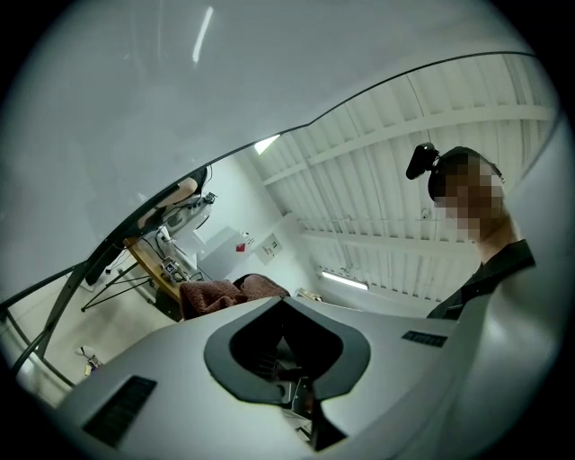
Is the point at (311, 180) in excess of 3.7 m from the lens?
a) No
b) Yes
a)
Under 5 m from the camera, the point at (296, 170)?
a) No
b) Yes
b)
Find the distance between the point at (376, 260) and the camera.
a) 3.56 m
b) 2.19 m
b)
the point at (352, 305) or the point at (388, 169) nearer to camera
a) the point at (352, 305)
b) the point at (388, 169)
b)
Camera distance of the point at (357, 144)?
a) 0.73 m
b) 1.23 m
b)
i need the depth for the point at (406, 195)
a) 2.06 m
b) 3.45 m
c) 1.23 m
c)
